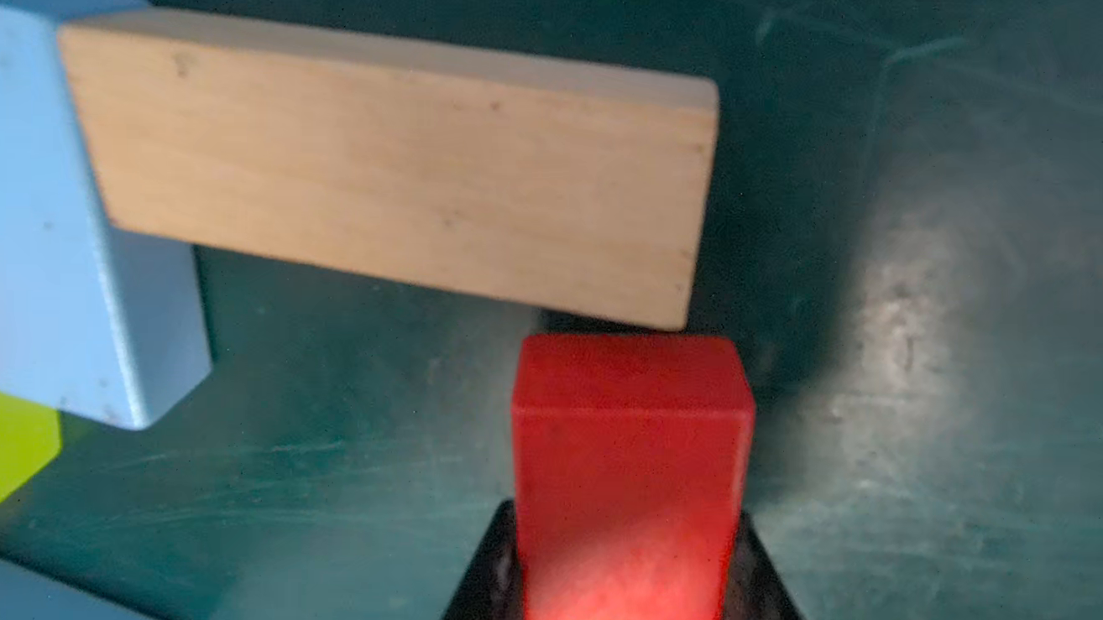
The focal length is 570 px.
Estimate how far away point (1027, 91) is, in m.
0.064
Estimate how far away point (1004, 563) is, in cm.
8.9
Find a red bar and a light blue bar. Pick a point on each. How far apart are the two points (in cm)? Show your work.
Red bar: at (633, 412), depth: about 6.7 cm
Light blue bar: at (79, 297), depth: about 7.9 cm
Difference across the image: about 7.8 cm
Depth difference = 7.9 - 6.7 = 1.2 cm
Total distance = sqrt(difference across the image^2 + depth difference^2) = sqrt(7.8^2 + 1.2^2) = 7.9 cm
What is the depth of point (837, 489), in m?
0.089
